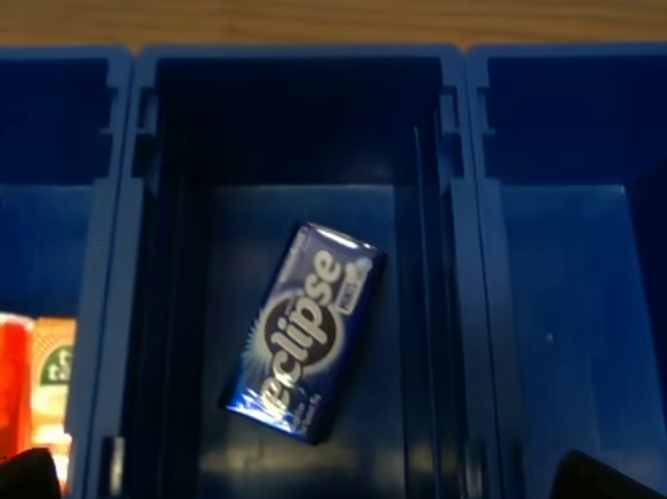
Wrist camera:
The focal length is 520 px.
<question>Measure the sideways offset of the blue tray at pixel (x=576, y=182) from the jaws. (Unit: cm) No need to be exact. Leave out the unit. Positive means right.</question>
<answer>+11</answer>
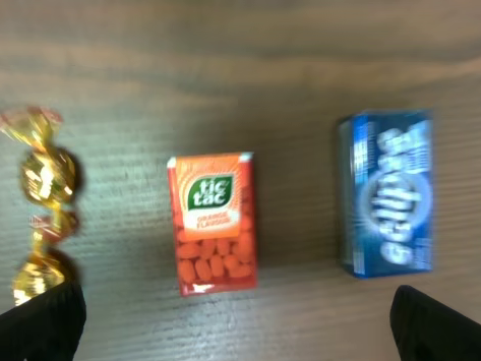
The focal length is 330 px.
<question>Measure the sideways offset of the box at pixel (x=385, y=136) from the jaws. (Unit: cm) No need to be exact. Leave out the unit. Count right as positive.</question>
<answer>+7</answer>
